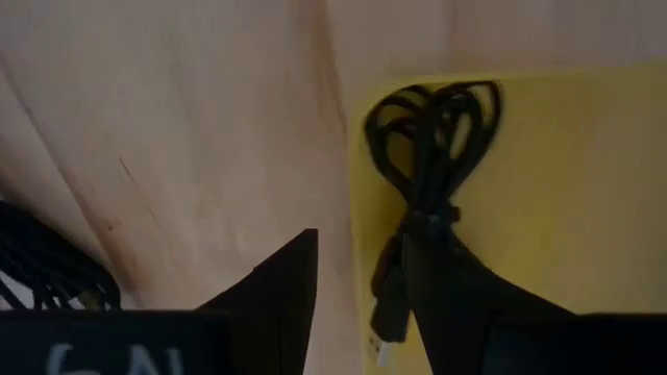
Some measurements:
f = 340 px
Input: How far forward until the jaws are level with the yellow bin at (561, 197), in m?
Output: 0.063
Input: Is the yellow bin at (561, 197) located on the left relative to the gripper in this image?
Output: nope
